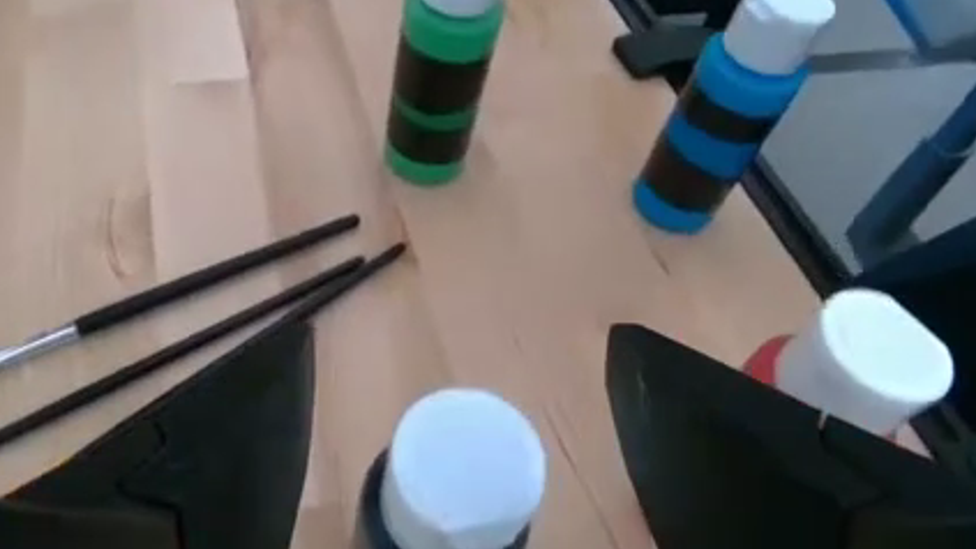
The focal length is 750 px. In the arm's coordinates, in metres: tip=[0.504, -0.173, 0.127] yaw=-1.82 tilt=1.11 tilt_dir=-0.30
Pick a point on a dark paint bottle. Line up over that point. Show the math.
Dark paint bottle: at (446, 517)
Where the gripper would land: (440, 452)
Gap right in the picture ≈ 0.001 m
Gap up in the picture ≈ -0.011 m
Picture right, in the arm's axes = (cos(yaw), sin(yaw)) = (cos(-1.82), sin(-1.82)) = (-0.247, -0.969)
Picture up, in the arm's axes = (-sin(yaw), cos(yaw)) = (0.969, -0.247)
Move = gap right · picture right + gap up · picture up = 0.001 · (-0.247, -0.969) + (-0.011) · (0.969, -0.247) = (-0.011, 0.002) m
Target = tip + move = (0.504, -0.173) + (-0.011, 0.002) = (0.493, -0.171) m
Distance to move = √((-0.011)² + 0.002²) = 0.011 m
Already lined up (within 0.02 m)? 0.011 < 0.02, so yes
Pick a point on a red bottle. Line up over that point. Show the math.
Red bottle: at (854, 377)
Where the gripper would land: (440, 452)
Gap right in the picture ≈ 0.085 m
Gap up in the picture ≈ 0.020 m
Picture right, in the arm's axes = (cos(yaw), sin(yaw)) = (cos(-1.82), sin(-1.82)) = (-0.247, -0.969)
Picture up, in the arm's axes = (-sin(yaw), cos(yaw)) = (0.969, -0.247)
Move = gap right · picture right + gap up · picture up = 0.085 · (-0.247, -0.969) + 0.020 · (0.969, -0.247) = (-0.002, -0.087) m
Target = tip + move = (0.504, -0.173) + (-0.002, -0.087) = (0.502, -0.260) m
Distance to move = √((-0.002)² + (-0.087)²) = 0.087 m
Already lined up (within 0.02 m)? 0.087 ≥ 0.02, so no
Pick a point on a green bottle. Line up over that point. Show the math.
Green bottle: at (441, 54)
Where the gripper would land: (440, 452)
Gap right in the picture ≈ 0.008 m
Gap up in the picture ≈ 0.155 m
Picture right, in the arm's axes = (cos(yaw), sin(yaw)) = (cos(-1.82), sin(-1.82)) = (-0.247, -0.969)
Picture up, in the arm's axes = (-sin(yaw), cos(yaw)) = (0.969, -0.247)
Move = gap right · picture right + gap up · picture up = 0.008 · (-0.247, -0.969) + 0.155 · (0.969, -0.247) = (0.148, -0.046) m
Target = tip + move = (0.504, -0.173) + (0.148, -0.046) = (0.652, -0.219) m
Distance to move = √(0.148² + (-0.046)²) = 0.155 m
Already lined up (within 0.02 m)? 0.155 ≥ 0.02, so no
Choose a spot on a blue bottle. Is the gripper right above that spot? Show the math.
Blue bottle: at (721, 104)
Where the gripper would land: (440, 452)
Gap right in the picture ≈ 0.104 m
Gap up in the picture ≈ 0.144 m
Picture right, in the arm's axes = (cos(yaw), sin(yaw)) = (cos(-1.82), sin(-1.82)) = (-0.247, -0.969)
Picture up, in the arm's axes = (-sin(yaw), cos(yaw)) = (0.969, -0.247)
Move = gap right · picture right + gap up · picture up = 0.104 · (-0.247, -0.969) + 0.144 · (0.969, -0.247) = (0.114, -0.136) m
Target = tip + move = (0.504, -0.173) + (0.114, -0.136) = (0.618, -0.309) m
Distance to move = √(0.114² + (-0.136)²) = 0.177 m
Lined up (within 0.02 m)? 0.177 ≥ 0.02, so no
